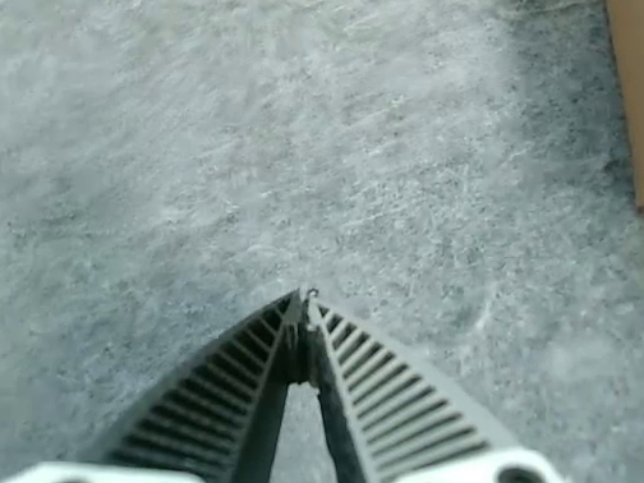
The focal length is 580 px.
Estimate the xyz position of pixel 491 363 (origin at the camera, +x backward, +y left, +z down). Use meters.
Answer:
(-0.174, -0.051, 0.037)

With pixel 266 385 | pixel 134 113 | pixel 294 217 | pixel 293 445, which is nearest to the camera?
pixel 266 385

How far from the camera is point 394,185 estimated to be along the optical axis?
0.197 meters

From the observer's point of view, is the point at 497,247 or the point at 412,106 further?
the point at 412,106

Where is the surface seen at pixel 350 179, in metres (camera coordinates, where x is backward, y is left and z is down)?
(-0.201, -0.010, -0.022)

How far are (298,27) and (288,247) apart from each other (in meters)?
0.091

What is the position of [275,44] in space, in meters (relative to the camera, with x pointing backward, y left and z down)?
(-0.226, 0.018, -0.078)

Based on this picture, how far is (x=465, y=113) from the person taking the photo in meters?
0.199

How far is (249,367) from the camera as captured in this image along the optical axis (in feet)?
0.356

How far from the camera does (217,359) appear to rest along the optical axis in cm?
10.8

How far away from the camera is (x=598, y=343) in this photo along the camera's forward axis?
6.64 inches

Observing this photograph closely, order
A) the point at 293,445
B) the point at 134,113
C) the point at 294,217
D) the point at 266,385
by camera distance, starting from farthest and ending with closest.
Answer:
the point at 134,113
the point at 294,217
the point at 293,445
the point at 266,385

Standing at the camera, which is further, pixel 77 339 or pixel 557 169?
pixel 77 339

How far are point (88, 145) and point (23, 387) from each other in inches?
3.66

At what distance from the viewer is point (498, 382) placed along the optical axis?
0.172 meters

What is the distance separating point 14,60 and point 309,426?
20.2 centimetres

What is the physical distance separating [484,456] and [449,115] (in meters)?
0.143

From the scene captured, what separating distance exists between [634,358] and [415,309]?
0.209 feet

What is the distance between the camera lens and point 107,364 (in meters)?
0.202

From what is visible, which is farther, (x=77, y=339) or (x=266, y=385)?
(x=77, y=339)

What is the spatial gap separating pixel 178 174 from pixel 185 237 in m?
0.026

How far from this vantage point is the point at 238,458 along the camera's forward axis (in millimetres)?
86

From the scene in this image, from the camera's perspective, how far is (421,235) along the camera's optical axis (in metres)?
0.190
